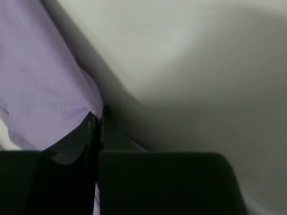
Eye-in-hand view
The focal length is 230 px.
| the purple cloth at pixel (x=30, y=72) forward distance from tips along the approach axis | 0.038m |
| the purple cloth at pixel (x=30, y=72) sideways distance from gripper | 0.057m to the left |
